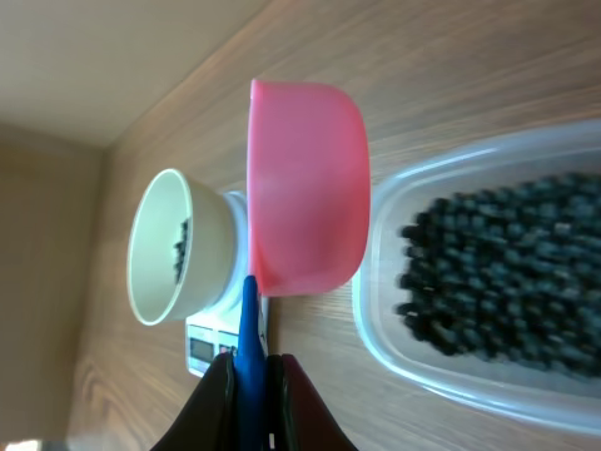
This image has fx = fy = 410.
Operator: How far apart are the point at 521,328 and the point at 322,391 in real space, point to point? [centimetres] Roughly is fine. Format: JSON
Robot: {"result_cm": 20}
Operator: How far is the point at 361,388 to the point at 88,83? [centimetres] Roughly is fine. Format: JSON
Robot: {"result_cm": 73}
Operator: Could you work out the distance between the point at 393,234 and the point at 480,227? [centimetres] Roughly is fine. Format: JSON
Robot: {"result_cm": 5}
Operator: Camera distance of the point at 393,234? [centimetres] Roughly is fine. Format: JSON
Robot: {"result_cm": 25}
